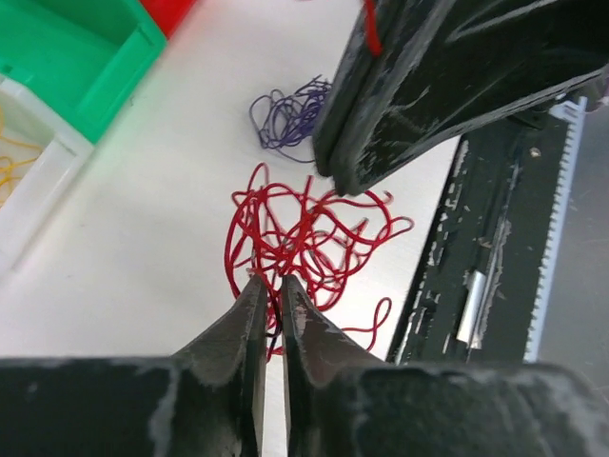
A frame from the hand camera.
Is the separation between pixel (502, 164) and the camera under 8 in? No.
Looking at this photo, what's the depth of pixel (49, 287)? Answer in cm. 31.0
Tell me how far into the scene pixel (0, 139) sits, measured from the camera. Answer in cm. 32.9
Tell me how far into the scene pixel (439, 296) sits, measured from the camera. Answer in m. 0.388
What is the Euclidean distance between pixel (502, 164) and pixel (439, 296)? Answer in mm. 168
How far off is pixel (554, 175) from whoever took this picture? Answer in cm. 45.8
